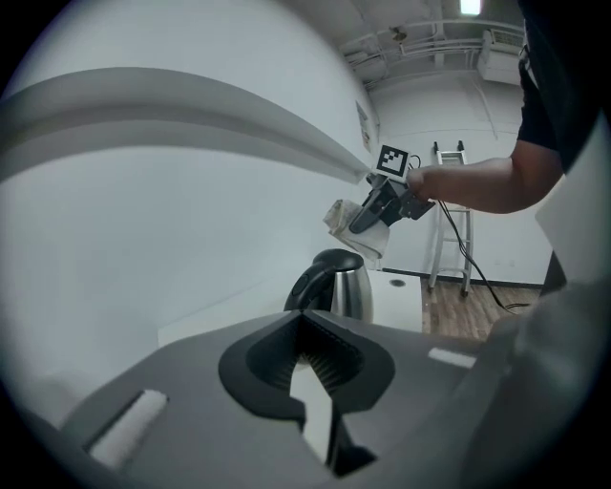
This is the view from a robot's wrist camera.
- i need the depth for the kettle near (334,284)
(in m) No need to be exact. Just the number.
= 0.22
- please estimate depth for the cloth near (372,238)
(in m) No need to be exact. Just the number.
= 0.29
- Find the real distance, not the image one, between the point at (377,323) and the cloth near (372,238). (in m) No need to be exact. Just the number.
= 0.23
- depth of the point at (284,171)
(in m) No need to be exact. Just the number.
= 0.66
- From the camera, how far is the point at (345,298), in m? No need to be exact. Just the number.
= 0.22
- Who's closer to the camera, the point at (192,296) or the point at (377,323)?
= point at (377,323)
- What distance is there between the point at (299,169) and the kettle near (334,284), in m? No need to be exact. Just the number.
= 0.71
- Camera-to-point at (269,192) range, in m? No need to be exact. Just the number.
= 0.61
